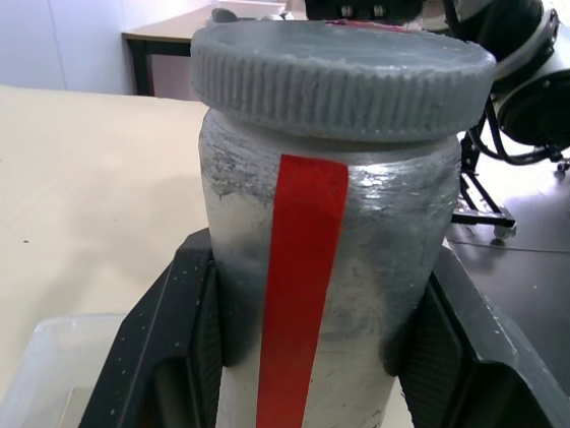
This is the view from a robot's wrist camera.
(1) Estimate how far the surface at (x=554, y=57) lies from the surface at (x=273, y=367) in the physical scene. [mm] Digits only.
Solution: 300
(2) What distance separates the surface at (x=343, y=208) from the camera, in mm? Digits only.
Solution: 57
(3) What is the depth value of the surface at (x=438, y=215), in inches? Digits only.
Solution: 2.5
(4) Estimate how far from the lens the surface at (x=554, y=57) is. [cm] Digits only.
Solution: 26.9
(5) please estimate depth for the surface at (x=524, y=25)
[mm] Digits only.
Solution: 251
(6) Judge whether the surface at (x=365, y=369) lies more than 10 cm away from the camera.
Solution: No
